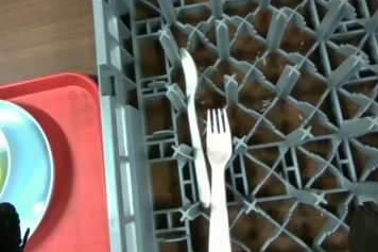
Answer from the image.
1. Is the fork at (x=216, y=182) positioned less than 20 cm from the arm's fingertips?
no
